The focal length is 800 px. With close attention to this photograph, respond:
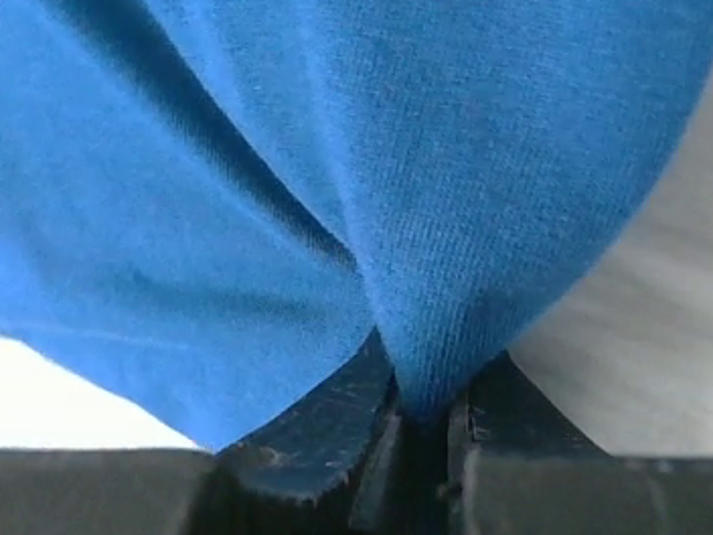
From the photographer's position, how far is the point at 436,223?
11.3 cm

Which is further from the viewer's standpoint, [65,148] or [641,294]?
[65,148]

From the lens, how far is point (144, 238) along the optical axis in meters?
0.191

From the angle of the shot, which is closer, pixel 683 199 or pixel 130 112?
pixel 683 199

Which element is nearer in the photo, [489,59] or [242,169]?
[489,59]

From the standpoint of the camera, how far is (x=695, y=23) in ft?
0.323

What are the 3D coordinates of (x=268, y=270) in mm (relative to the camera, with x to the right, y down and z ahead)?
(-18, 0, 170)

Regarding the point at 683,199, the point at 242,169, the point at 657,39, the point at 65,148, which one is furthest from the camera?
the point at 65,148

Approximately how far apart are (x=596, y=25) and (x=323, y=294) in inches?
3.17

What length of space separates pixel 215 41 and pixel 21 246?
10.9cm

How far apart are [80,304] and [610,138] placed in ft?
0.503

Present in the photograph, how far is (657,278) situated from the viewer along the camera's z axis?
0.135 metres

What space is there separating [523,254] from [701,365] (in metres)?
0.051

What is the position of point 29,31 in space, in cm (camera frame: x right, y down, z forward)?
(-7.2, -5.2, 18.3)

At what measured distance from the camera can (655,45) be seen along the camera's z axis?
101 millimetres

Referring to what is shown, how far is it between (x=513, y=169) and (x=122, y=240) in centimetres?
11.5

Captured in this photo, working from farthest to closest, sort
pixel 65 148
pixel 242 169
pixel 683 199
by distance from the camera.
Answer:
pixel 65 148, pixel 242 169, pixel 683 199

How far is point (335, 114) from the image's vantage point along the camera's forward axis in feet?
0.392

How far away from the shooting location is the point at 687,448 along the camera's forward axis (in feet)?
0.502

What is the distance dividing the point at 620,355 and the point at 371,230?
0.063m

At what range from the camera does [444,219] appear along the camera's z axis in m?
0.113

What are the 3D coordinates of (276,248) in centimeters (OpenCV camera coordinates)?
(-1.5, -0.4, 16.3)

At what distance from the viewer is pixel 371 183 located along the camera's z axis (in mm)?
117
